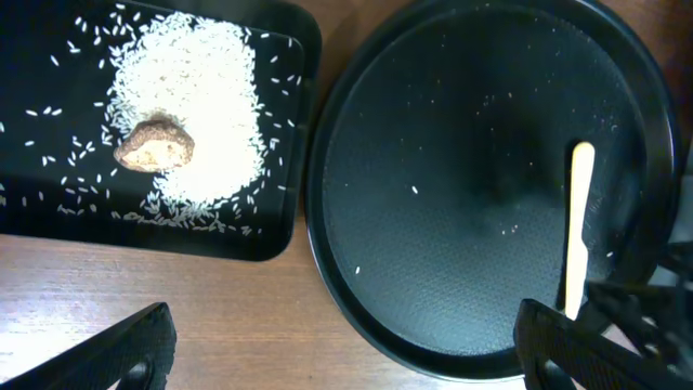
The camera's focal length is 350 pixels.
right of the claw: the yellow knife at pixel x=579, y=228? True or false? true
